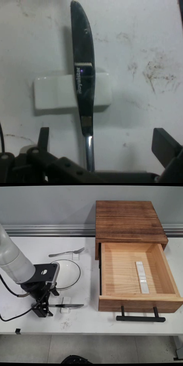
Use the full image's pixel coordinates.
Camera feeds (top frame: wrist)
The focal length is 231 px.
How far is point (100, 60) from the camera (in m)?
0.221
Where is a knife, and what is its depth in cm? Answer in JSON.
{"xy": [83, 73], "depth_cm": 19.8}
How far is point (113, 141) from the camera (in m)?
0.219
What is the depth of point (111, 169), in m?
0.218
